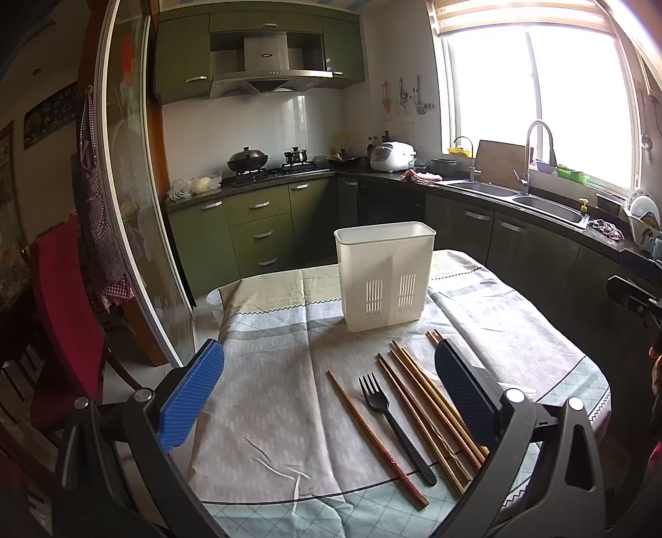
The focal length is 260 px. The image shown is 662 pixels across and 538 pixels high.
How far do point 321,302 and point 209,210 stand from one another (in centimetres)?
138.1

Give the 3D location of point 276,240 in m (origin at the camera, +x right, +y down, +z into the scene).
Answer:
(-0.393, -0.233, 1.868)

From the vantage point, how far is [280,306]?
490 millimetres

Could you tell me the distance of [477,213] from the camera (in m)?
0.951

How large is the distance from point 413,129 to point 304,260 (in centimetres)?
138.4

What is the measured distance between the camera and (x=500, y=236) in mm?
875

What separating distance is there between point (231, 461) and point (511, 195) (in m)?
1.502

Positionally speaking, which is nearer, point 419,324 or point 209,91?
point 419,324

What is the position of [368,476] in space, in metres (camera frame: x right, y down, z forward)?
(0.041, 0.212, 0.198)

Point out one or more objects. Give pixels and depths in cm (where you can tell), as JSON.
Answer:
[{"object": "tablecloth", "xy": [272, 397], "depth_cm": 30.2}, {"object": "cabinets", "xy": [265, 231], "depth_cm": 179.8}, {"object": "utensil holder", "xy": [384, 275], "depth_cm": 35.9}, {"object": "fork", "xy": [393, 421], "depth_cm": 25.3}, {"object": "chair cover", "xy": [62, 323]}]

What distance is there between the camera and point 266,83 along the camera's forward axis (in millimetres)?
1543

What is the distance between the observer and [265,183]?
5.425ft

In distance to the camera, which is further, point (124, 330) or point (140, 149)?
point (124, 330)

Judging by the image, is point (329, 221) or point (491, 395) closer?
point (491, 395)

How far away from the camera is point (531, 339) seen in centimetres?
32.5

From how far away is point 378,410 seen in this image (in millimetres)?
271

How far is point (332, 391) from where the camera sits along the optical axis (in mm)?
306

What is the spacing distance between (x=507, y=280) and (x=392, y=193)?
0.803m
